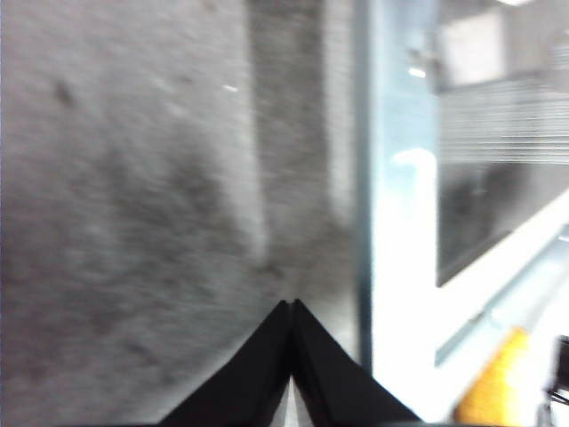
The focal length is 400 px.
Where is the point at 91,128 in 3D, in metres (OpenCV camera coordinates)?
(-0.043, -0.018, 0.087)

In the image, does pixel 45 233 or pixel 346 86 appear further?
pixel 346 86

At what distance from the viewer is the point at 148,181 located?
0.10 m

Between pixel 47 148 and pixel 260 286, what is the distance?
0.07 metres

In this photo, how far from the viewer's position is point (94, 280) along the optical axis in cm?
9.1

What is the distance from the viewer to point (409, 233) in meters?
0.12

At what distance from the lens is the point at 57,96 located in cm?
8.2

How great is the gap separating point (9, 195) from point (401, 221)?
9.8 cm

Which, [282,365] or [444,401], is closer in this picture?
[282,365]

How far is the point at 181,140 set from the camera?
0.336ft

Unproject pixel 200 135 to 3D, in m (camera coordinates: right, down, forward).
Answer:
(-0.024, -0.021, 0.106)

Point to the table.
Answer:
[133,222]

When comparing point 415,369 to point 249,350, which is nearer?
point 249,350

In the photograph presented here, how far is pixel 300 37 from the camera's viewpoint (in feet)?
0.42

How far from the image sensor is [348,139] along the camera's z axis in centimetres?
14.9

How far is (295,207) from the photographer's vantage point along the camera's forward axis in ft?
0.44

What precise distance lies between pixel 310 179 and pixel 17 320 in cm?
9.0
